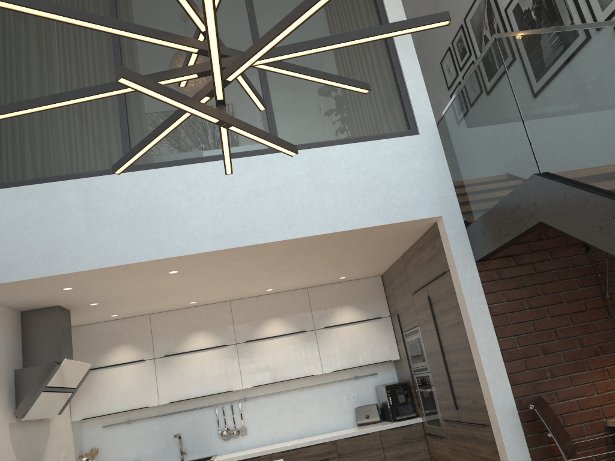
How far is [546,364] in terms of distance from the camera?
3819 mm

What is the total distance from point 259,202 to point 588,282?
257 cm

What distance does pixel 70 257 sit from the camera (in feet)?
12.2

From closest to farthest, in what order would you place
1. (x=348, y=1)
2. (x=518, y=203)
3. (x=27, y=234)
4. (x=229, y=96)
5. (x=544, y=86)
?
(x=544, y=86) < (x=518, y=203) < (x=27, y=234) < (x=229, y=96) < (x=348, y=1)

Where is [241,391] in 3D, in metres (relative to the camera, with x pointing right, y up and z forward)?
(-0.72, -1.77, 5.86)

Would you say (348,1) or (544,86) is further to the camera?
(348,1)

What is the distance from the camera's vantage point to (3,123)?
4036mm

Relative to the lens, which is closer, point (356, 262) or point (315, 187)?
point (315, 187)

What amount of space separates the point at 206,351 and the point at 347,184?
263 cm

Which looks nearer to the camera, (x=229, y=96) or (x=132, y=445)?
(x=229, y=96)

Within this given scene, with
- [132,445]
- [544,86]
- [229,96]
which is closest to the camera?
[544,86]

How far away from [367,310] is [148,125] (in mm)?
3122

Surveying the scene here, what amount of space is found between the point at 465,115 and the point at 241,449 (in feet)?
13.4

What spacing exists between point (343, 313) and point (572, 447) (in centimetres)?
282

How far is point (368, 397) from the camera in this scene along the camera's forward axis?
19.6ft

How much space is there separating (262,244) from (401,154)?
1.32 meters

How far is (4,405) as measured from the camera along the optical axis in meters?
3.97

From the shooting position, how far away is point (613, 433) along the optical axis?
3691 millimetres

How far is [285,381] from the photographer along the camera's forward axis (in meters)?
5.64

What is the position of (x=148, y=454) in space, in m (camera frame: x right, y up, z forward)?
(-1.67, -2.34, 5.58)

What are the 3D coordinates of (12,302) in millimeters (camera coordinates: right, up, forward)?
(-2308, -562, 4172)

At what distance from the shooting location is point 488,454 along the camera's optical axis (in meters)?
3.90

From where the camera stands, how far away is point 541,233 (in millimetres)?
4127
